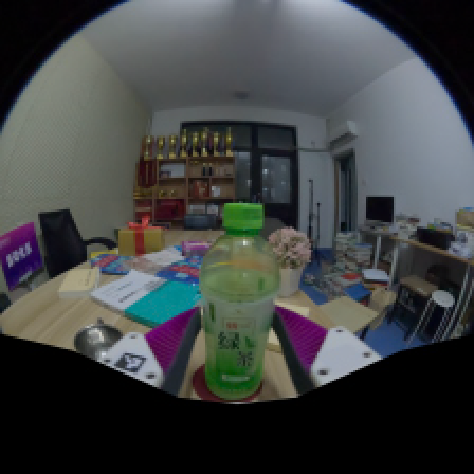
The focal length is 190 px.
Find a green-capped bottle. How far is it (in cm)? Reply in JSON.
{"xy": [240, 278], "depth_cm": 10.8}
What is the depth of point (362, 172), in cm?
235.7
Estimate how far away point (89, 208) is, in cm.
162.3
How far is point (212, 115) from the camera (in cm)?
301.9
